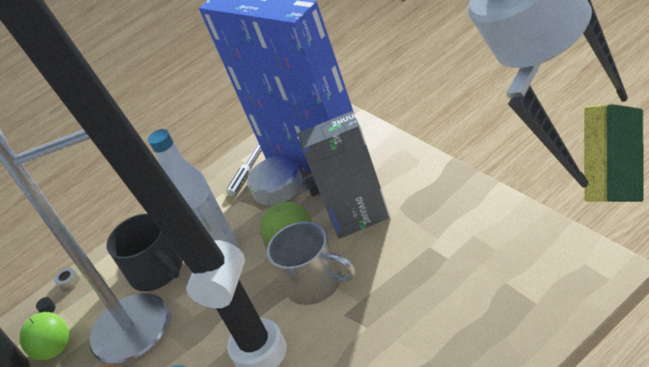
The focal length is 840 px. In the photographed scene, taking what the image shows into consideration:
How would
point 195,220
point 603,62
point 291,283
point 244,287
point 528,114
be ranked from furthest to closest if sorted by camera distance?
point 244,287 → point 291,283 → point 195,220 → point 603,62 → point 528,114

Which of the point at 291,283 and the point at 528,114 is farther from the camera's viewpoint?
the point at 291,283

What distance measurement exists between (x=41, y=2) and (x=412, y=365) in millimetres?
599

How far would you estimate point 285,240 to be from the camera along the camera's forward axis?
118.0cm

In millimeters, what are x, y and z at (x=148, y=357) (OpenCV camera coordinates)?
(-244, 242, 1175)

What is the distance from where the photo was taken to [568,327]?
1.02 meters

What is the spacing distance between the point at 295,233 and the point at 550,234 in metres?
0.35

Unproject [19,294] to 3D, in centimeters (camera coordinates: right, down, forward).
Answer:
(-100.1, 36.5, 277.0)

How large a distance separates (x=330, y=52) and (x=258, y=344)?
417mm

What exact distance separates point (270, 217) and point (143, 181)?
1.117 ft

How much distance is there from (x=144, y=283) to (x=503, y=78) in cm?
190.5

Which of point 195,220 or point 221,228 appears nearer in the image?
point 195,220

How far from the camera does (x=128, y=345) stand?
118.2cm

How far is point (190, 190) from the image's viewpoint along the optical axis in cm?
118.3

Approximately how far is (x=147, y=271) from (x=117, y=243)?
78mm

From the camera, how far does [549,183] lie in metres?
2.46

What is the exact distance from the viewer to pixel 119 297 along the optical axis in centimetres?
128.1

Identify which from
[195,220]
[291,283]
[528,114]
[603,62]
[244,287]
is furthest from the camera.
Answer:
[244,287]

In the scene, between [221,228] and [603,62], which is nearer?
[603,62]

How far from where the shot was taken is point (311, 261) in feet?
3.64

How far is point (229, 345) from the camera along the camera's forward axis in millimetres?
1102

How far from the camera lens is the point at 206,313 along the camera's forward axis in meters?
1.20

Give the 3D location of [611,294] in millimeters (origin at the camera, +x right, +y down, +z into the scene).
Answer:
(352, 136, 1034)
